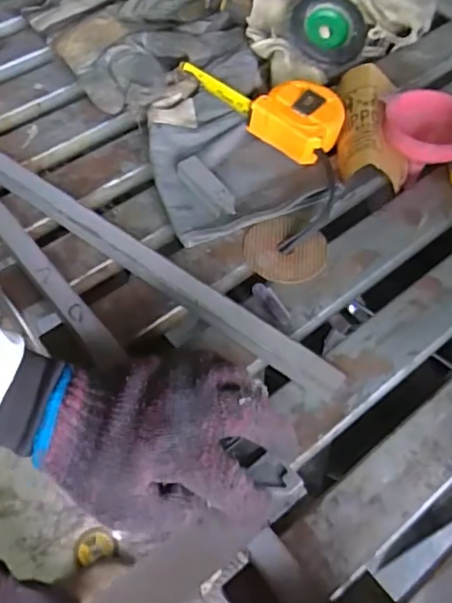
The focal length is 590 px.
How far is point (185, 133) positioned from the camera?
0.572 m

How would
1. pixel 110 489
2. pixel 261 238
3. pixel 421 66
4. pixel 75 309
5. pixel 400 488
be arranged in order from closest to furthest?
pixel 110 489 < pixel 400 488 < pixel 75 309 < pixel 261 238 < pixel 421 66

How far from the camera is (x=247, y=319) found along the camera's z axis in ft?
1.487

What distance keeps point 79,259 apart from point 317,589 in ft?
1.029

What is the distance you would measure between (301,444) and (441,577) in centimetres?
11.7

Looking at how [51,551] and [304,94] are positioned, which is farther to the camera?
[51,551]

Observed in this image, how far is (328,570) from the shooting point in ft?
1.252

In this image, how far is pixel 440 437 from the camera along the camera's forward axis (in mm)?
425

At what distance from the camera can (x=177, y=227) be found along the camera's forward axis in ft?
1.704

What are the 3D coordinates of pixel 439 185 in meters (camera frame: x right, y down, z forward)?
(0.201, -0.110, 0.556)

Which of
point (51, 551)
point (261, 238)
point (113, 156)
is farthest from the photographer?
point (51, 551)

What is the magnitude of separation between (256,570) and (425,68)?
54.3cm

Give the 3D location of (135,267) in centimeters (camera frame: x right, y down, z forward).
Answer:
(-7.6, -2.9, 49.0)

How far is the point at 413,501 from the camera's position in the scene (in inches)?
15.83

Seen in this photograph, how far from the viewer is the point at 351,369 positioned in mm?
449

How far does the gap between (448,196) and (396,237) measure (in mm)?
75

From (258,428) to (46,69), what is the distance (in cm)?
48.5

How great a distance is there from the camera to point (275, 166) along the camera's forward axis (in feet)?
1.864

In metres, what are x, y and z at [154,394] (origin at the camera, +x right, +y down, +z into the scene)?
(-0.043, 0.056, 0.353)

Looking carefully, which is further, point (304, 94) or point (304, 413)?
point (304, 94)

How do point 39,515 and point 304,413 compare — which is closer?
point 304,413

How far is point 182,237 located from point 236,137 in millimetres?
135

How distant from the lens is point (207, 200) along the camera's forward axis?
524mm
